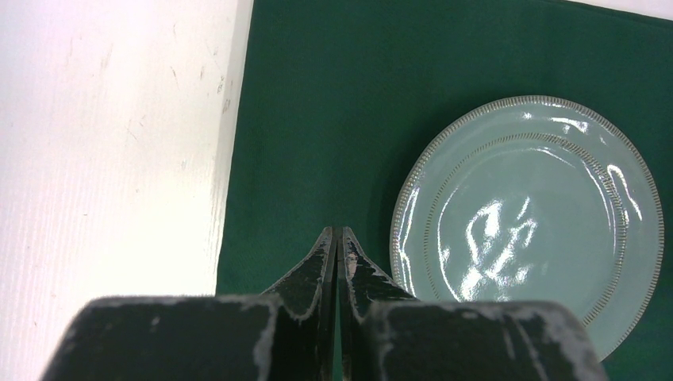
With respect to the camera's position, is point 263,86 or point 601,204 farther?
point 601,204

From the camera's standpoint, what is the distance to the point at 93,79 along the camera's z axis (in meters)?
0.237

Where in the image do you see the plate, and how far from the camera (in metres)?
(528,214), 0.268 metres

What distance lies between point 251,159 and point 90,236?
125 mm

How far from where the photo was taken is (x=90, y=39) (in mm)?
236

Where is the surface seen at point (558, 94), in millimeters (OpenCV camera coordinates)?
(173, -78, 272)

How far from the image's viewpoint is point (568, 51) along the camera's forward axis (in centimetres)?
27.2

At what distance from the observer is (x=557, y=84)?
0.272m

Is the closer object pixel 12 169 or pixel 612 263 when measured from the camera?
pixel 12 169

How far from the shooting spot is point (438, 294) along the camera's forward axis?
0.258 meters

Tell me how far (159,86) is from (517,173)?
27.4 cm

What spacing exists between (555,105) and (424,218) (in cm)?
13.1

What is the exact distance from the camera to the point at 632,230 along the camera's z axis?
272 mm

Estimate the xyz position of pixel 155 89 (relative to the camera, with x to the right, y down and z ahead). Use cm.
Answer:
(-13.2, -7.3, 24.2)

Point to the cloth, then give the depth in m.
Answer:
[333, 119], 0.251 m

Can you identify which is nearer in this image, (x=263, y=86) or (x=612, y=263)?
(x=263, y=86)

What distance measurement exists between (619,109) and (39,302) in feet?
1.522

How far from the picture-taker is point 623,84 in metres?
0.278

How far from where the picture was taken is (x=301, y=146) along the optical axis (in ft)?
0.816
